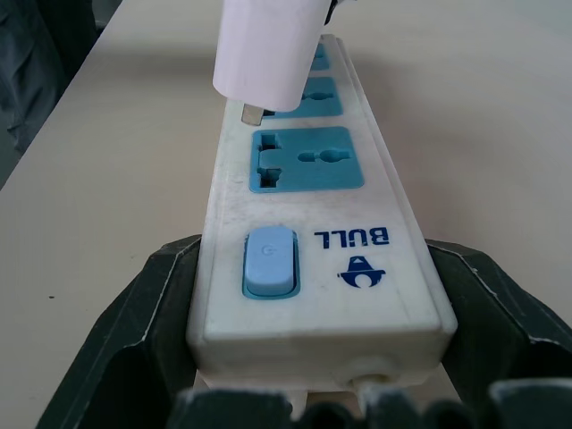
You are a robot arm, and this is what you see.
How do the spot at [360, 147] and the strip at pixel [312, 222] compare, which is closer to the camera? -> The strip at pixel [312, 222] is nearer.
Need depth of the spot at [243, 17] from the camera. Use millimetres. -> Looks like 75 millimetres.
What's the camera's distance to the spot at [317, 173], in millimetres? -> Its depth is about 100 millimetres.
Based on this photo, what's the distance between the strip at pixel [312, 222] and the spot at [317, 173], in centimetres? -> About 1.9 centimetres, straight-line.
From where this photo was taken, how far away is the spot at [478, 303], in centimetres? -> Roughly 6.6 centimetres.
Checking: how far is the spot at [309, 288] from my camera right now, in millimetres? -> Somewhere near 74 millimetres.
